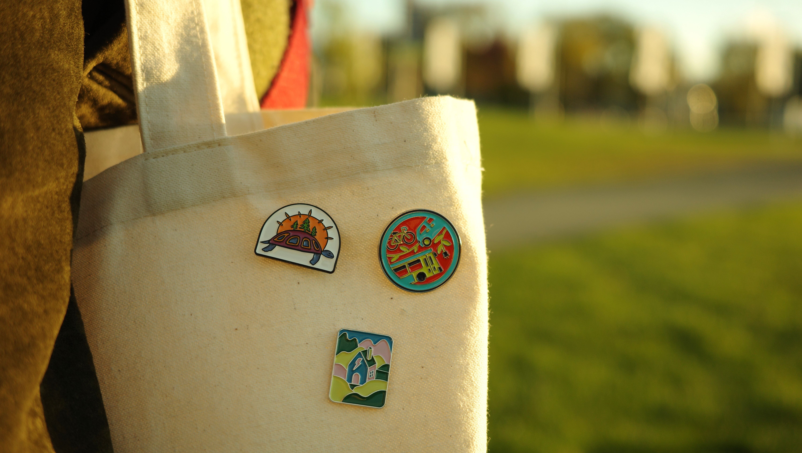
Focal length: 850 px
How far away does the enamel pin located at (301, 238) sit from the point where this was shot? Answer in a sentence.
The enamel pin located at (301, 238) appears at a camera distance of 31.0 centimeters.
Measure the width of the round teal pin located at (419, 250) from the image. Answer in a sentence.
To grasp the round teal pin located at (419, 250), the gripper must open about 3.0 centimeters.
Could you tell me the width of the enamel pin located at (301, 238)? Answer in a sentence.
Width-wise, the enamel pin located at (301, 238) comes in at 2.9 centimeters.
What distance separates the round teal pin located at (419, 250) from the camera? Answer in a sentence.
The round teal pin located at (419, 250) appears at a camera distance of 31.7 centimeters.
